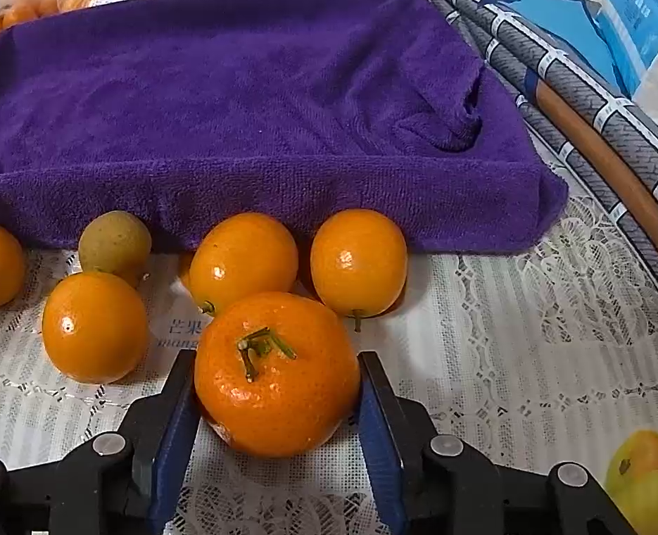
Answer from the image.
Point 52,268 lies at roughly 0.15m from the camera.
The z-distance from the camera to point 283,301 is 0.11m.
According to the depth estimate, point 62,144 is 0.19m from the camera.
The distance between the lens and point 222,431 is 0.10m.
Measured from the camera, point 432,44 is 0.21m away.
